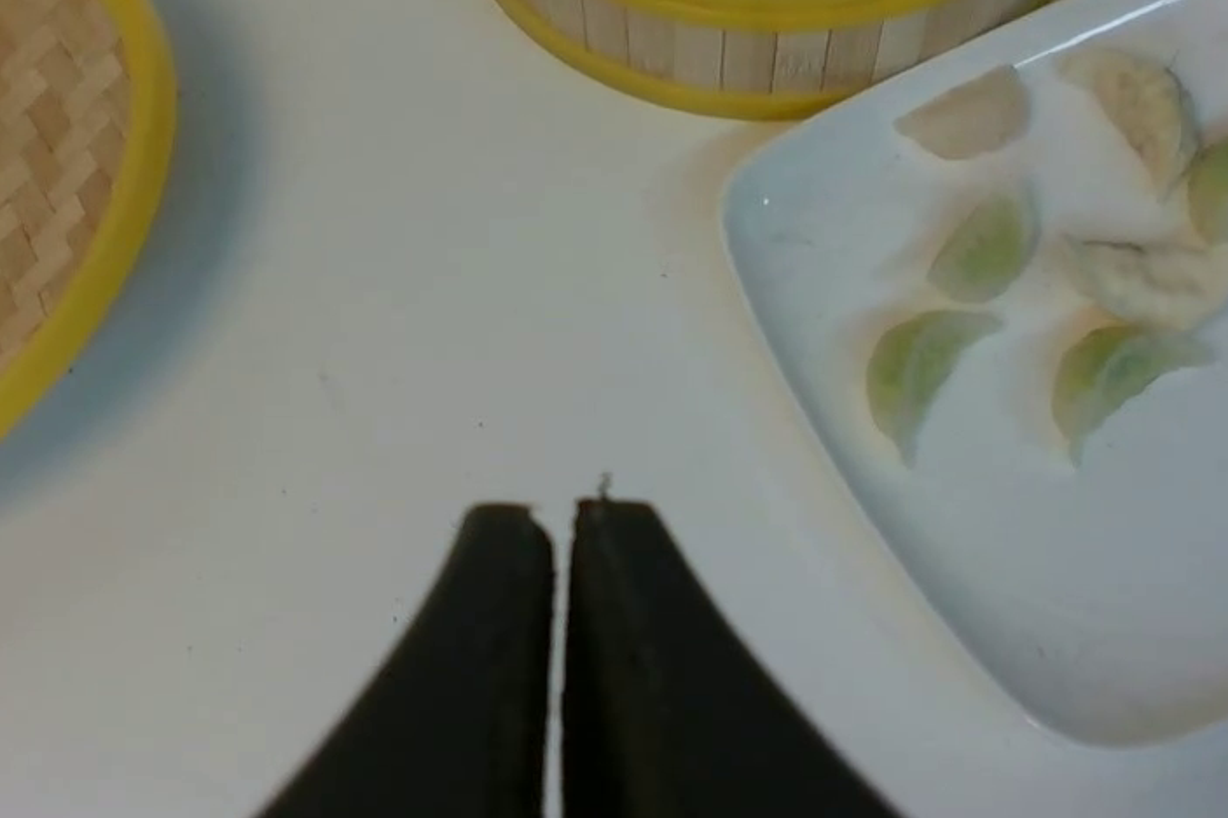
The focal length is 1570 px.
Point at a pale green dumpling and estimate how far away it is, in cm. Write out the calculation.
Pixel: (916, 352)
Edges: (878, 427), (953, 311)
Size in the image = sqrt((953 - 878)**2 + (427 - 311)**2) = 138 px
Actual size ~ 4.7 cm
Distance from the camera = focal length * actual size / size in the image = 1570 * 4.7 / 138 = 53.5 cm
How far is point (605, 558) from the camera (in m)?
0.104
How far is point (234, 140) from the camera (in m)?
0.591
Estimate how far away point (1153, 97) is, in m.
0.538
